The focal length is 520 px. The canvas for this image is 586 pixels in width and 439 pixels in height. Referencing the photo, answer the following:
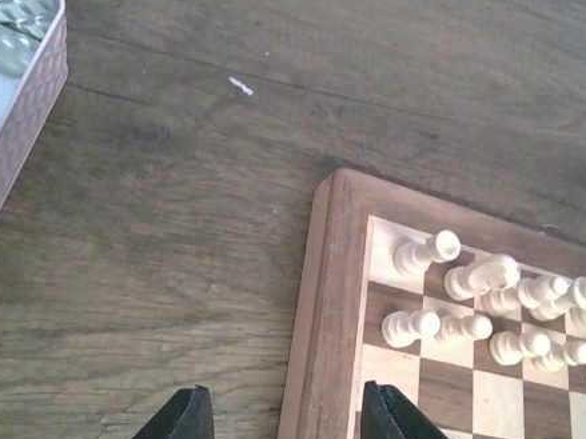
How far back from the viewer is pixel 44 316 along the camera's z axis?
0.212 m

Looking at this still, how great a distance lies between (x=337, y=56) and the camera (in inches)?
12.49

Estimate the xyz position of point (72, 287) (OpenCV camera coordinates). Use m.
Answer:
(-0.094, 0.029, 0.220)

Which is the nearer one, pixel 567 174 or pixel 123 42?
pixel 123 42

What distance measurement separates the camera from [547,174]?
0.354 meters

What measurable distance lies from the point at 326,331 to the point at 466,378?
0.249 ft

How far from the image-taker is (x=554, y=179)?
355 mm

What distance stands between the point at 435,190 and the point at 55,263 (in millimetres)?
211

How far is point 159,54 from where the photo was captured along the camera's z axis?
0.272 meters

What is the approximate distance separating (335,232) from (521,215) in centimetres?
15.1

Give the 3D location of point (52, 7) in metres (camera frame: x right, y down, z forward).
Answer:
(-0.101, -0.089, 0.217)

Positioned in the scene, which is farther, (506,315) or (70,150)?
(506,315)

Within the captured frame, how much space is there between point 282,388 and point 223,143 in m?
0.125

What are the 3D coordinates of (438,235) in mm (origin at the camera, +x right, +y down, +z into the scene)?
(64, 7, 231)

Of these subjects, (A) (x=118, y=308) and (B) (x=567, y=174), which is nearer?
(A) (x=118, y=308)

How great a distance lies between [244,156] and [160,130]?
4.4cm

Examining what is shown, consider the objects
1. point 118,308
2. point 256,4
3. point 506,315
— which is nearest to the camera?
point 118,308

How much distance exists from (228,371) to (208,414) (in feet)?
0.477

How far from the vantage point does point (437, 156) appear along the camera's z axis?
32.2cm

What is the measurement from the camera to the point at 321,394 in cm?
21.9

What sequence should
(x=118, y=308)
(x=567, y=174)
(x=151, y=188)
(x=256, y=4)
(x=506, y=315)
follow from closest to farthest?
1. (x=118, y=308)
2. (x=151, y=188)
3. (x=506, y=315)
4. (x=256, y=4)
5. (x=567, y=174)

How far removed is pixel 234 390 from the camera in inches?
9.12

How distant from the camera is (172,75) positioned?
0.271 m
